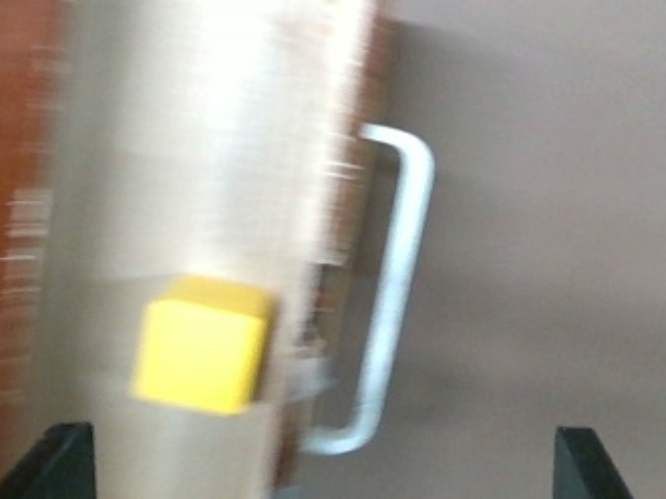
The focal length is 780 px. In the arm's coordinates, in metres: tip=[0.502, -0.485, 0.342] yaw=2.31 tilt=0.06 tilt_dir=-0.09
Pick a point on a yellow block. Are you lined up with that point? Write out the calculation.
Yellow block: pixel (202, 343)
Where the gripper would land: (385, 173)
Offset right in the picture: about -0.080 m
Offset up in the picture: about -0.052 m
Picture right, in the arm's axes = (cos(yaw), sin(yaw)) = (cos(2.31), sin(2.31)) = (-0.674, 0.739)
Picture up, in the arm's axes = (-sin(yaw), cos(yaw)) = (-0.739, -0.674)
Move = offset right * picture right + offset up * picture up = -0.080 * (-0.674, 0.739) + (-0.052) * (-0.739, -0.674) = (0.092, -0.024) m
Target = tip + move = (0.502, -0.485) + (0.092, -0.024) = (0.594, -0.509) m
Length of the move = sqrt(0.092^2 + (-0.024)^2) = 0.095 m
Lined up (within 0.02 m)? 0.095 >= 0.02, so no
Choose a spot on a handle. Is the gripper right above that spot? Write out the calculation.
Handle: pixel (367, 387)
Where the gripper would land: (385, 173)
Offset right in the picture: about -0.014 m
Offset up in the picture: about -0.147 m
Picture right, in the arm's axes = (cos(yaw), sin(yaw)) = (cos(2.31), sin(2.31)) = (-0.674, 0.739)
Picture up, in the arm's axes = (-sin(yaw), cos(yaw)) = (-0.739, -0.674)
Move = offset right * picture right + offset up * picture up = -0.014 * (-0.674, 0.739) + (-0.147) * (-0.739, -0.674) = (0.118, 0.089) m
Target = tip + move = (0.502, -0.485) + (0.118, 0.089) = (0.620, -0.396) m
Length of the move = sqrt(0.118^2 + 0.089^2) = 0.148 m
Lined up (within 0.02 m)? 0.148 >= 0.02, so no
